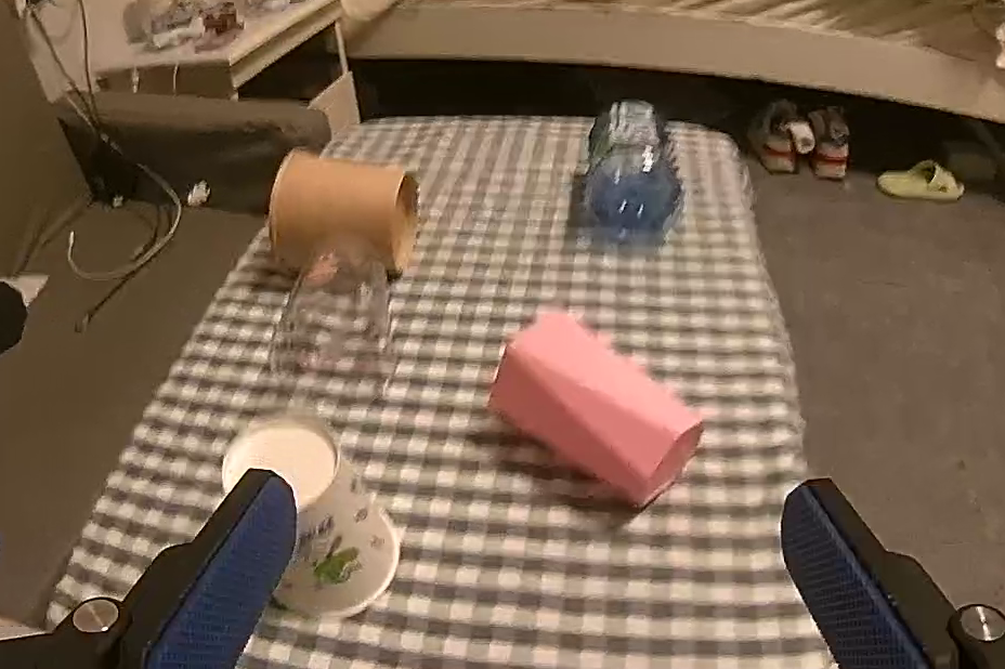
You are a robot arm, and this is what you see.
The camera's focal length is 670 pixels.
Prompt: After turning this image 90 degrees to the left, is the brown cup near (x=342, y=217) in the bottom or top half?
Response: Bottom

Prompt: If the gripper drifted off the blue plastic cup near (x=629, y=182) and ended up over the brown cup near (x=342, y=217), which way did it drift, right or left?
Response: Left

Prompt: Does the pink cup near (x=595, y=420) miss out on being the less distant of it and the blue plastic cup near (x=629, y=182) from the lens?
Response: No

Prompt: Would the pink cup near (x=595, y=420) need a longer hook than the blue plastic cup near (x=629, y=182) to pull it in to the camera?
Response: No

